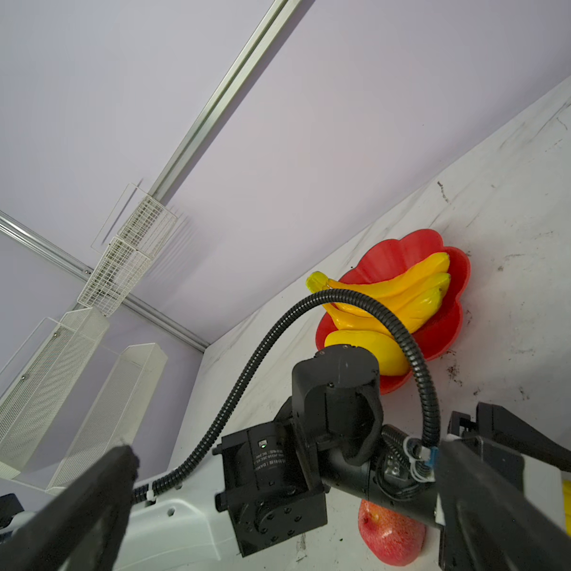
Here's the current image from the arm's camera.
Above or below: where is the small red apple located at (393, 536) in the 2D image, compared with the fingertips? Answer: below
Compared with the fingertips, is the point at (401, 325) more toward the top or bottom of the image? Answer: top
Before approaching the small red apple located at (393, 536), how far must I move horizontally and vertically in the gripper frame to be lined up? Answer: right 10.5 cm / down 24.6 cm
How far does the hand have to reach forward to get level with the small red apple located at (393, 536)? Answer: about 10.0 cm
